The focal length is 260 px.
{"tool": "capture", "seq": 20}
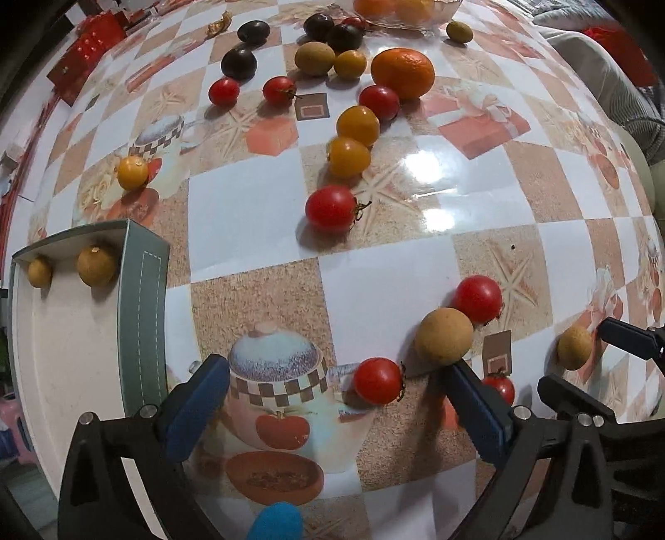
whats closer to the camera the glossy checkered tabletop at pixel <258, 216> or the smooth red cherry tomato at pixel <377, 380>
smooth red cherry tomato
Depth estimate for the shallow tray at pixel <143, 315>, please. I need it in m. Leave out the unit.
0.094
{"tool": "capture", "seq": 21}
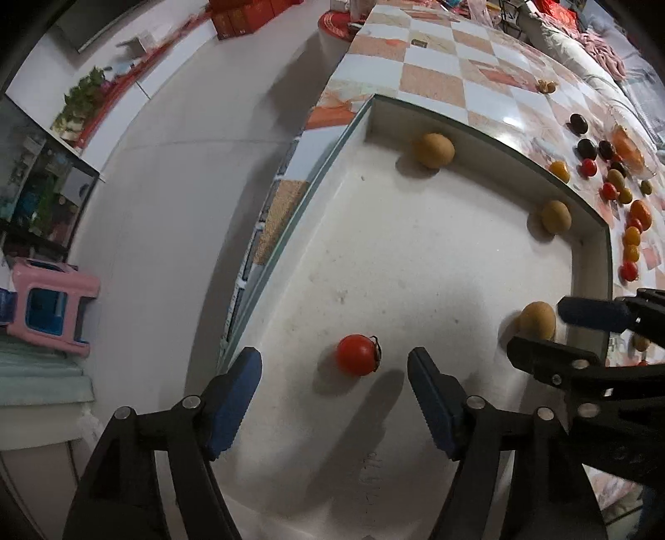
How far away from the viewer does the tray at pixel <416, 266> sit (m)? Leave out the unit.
0.143
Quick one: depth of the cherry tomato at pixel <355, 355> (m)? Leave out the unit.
0.117
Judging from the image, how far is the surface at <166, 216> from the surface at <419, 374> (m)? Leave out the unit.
1.048
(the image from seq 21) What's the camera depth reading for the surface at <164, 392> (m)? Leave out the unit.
0.697
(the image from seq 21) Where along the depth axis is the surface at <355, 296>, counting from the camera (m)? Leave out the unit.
0.141
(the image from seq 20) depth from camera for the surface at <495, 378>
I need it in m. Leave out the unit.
0.105
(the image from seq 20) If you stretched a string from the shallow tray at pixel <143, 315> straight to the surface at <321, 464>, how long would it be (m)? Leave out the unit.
0.112
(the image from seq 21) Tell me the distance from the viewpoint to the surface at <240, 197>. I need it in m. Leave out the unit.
0.818
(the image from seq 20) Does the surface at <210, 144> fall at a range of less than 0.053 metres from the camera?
No
